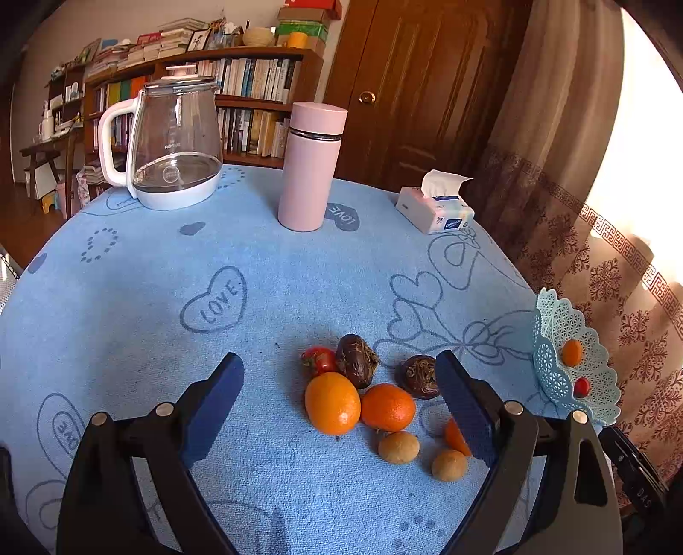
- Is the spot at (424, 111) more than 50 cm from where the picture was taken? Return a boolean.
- True
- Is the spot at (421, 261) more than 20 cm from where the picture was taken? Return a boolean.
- True
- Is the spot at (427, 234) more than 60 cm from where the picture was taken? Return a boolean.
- False
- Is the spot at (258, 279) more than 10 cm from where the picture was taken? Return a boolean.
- True
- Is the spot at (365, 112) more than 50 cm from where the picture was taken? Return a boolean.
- True
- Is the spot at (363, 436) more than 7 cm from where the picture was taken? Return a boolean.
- True
